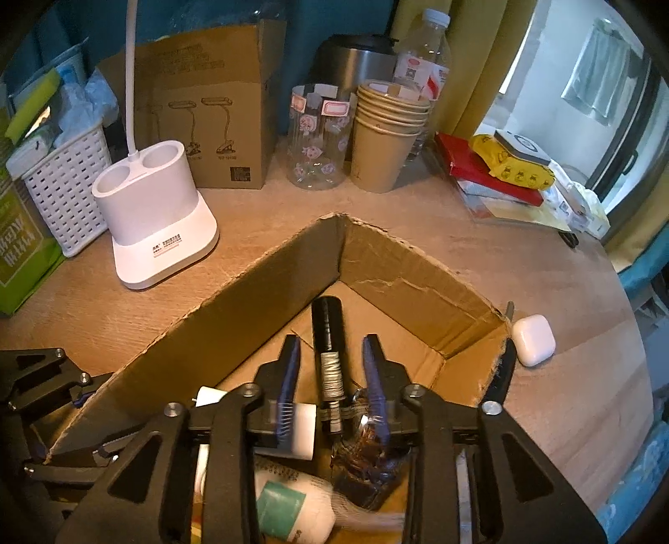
(1) From this vantage point, how far off is the black flashlight at x=328, y=335? (Unit: cm) Digits only.
Solution: 15.0
(2) Does the camera see the cardboard box at x=268, y=289 from a shorter distance than the point at x=171, y=242? (yes/no)
Solution: yes
(3) Camera-to-white earbud case at x=533, y=339 range? (Unit: cm) Digits only.
Solution: 16.8
(4) What is the distance between the camera and the point at x=256, y=238? (Unit: cm) Digits only.
Solution: 21.9
(5) What's the range from the camera to the point at x=550, y=280? (Unit: cm) Digits only.
Solution: 23.7
(6) Where along the depth axis is the point at x=472, y=122, counting from the camera? (Unit: cm) Digits only.
Solution: 31.0
